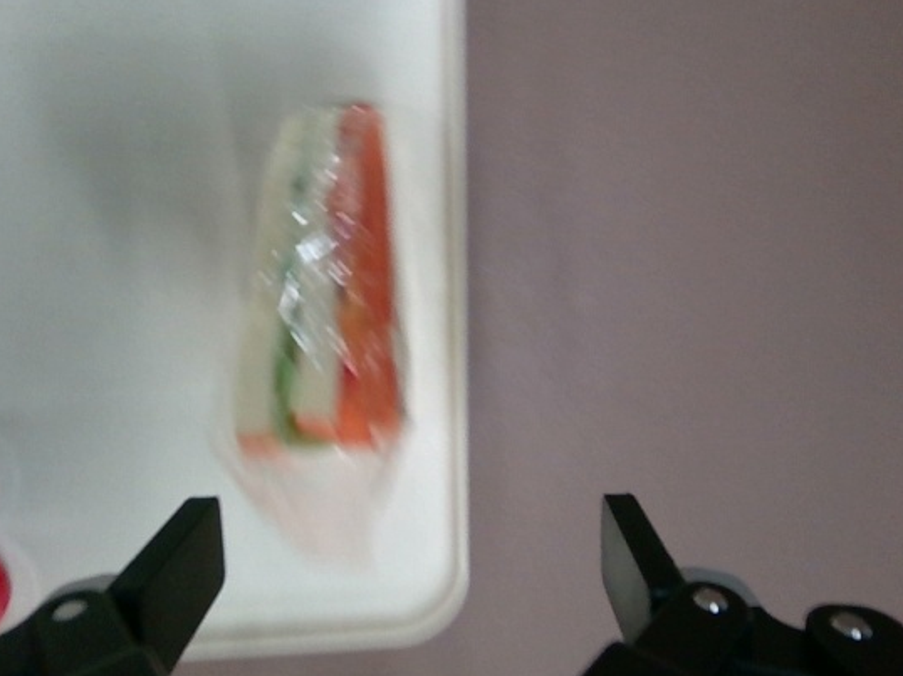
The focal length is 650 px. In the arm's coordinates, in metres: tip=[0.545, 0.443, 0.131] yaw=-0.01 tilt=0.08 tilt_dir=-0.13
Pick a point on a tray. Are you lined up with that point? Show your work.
Tray: pixel (121, 34)
Spot straight below the gripper: (413, 356)
Error right in the image: about -0.115 m
Error up in the image: about 0.141 m
Image right, in the arm's axes = (cos(yaw), sin(yaw)) = (cos(-0.01), sin(-0.01)) = (1.000, -0.010)
Image up, in the arm's axes = (-sin(yaw), cos(yaw)) = (0.010, 1.000)
Move = error right * image right + error up * image up = -0.115 * (1.000, -0.010) + 0.141 * (0.010, 1.000) = (-0.114, 0.142) m
New position = tip + move = (0.545, 0.443) + (-0.114, 0.142) = (0.431, 0.585) m
Length of the move = sqrt((-0.114)^2 + 0.142^2) = 0.182 m
Lined up (within 0.02 m)? 0.182 >= 0.02, so no
